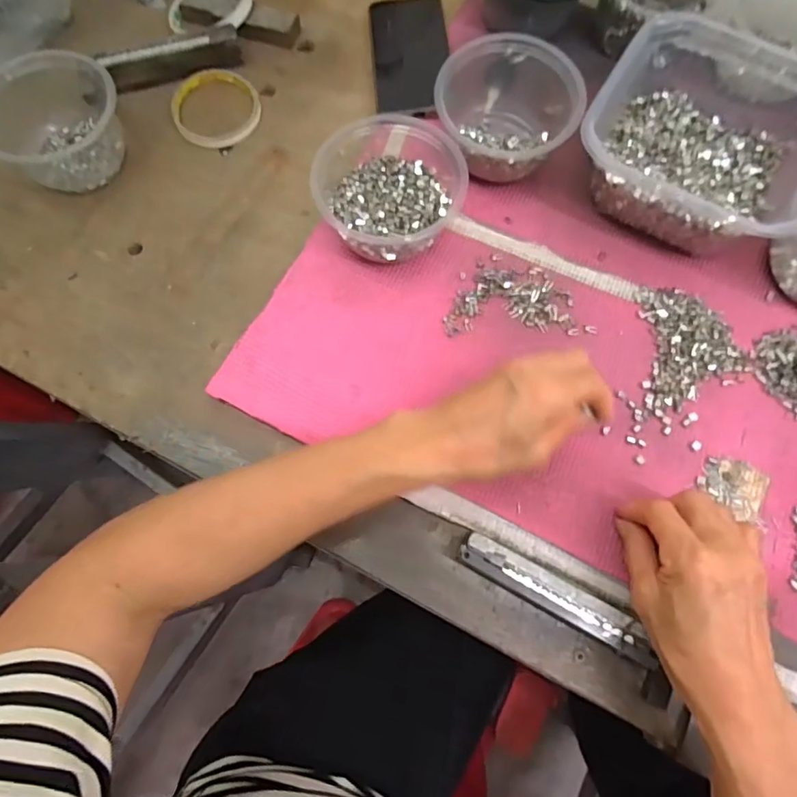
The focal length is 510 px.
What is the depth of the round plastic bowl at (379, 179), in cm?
41.7
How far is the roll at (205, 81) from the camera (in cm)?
49.1
